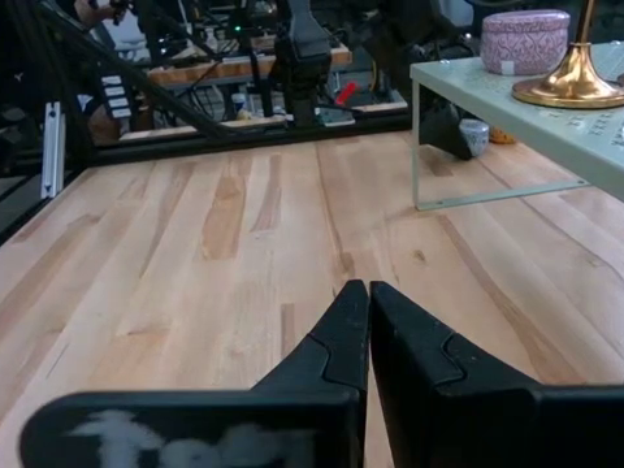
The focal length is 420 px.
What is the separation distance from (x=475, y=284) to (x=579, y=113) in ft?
0.525

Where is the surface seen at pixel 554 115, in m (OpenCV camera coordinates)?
(0.129, -0.063, 0.217)

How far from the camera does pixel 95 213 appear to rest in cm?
53.6

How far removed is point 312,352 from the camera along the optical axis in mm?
69

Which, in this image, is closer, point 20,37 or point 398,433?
point 398,433

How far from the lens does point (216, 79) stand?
1.556 metres

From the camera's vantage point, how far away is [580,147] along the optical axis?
6.88 inches

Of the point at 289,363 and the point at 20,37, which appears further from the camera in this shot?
the point at 20,37

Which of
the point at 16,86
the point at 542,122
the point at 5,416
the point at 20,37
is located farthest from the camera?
the point at 16,86

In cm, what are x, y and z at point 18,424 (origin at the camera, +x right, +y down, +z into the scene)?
(-18.3, 11.9, 27.3)

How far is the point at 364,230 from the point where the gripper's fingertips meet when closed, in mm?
324

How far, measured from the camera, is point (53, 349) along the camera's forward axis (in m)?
0.329

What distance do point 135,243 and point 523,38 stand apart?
1.328ft

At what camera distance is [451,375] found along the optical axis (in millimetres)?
61

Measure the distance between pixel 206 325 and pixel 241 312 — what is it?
0.093 ft

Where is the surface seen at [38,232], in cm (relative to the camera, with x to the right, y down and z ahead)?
(-32.0, -0.2, 50.9)

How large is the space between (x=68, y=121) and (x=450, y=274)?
1.977 ft

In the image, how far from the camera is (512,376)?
6.0cm

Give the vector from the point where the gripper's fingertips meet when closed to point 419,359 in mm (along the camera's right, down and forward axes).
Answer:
(1, 2, -41)

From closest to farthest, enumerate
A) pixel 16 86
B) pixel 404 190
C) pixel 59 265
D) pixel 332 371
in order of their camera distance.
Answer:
pixel 332 371 < pixel 59 265 < pixel 404 190 < pixel 16 86

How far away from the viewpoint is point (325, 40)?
0.634 meters

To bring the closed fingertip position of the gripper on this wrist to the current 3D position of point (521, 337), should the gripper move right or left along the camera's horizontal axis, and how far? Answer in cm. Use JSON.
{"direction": "right", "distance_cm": 12.8}

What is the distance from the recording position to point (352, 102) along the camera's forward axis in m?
0.786

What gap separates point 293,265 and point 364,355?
1.059ft

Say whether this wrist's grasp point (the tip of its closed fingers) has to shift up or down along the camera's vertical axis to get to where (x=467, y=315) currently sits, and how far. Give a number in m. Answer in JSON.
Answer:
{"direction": "down", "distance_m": 0.043}

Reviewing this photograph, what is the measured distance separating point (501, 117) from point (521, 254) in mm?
171

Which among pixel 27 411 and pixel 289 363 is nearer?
pixel 289 363
